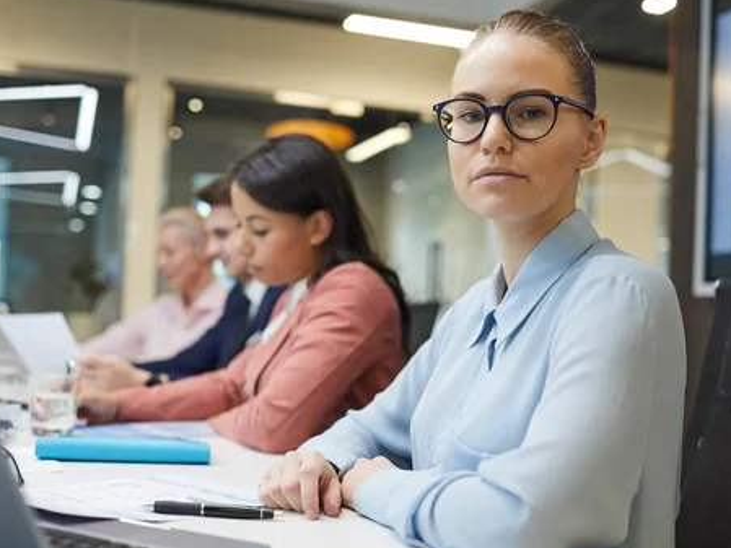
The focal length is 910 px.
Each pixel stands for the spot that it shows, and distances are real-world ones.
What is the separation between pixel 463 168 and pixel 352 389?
79cm

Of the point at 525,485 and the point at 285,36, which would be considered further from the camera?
the point at 285,36

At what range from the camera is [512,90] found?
3.54 ft

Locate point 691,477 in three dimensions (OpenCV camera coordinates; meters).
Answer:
(0.46, 0.28, 1.27)

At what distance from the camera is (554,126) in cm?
108

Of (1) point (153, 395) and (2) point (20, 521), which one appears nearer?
(2) point (20, 521)

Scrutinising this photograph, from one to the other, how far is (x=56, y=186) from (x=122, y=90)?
2.19 ft

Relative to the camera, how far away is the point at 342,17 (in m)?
4.67

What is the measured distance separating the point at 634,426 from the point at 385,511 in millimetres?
285

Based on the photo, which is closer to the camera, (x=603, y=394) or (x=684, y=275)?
(x=603, y=394)

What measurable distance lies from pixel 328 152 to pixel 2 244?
3506 millimetres

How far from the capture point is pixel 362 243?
208cm

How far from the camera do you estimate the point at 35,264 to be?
507cm

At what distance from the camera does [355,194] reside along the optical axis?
2.10 m

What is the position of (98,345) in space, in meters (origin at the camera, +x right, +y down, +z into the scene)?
(-1.16, 0.31, 3.90)

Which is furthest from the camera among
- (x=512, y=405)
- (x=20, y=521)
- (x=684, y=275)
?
(x=684, y=275)

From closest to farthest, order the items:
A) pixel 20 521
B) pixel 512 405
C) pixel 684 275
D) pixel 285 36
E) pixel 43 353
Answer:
pixel 20 521 → pixel 512 405 → pixel 43 353 → pixel 684 275 → pixel 285 36

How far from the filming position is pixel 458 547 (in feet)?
2.73

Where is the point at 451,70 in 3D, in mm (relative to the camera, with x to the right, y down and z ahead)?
(113, -267, 1197)

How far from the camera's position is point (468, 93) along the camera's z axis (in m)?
1.10

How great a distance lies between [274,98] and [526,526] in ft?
15.5

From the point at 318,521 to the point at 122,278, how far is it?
164 inches

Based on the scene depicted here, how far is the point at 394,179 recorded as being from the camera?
222 inches
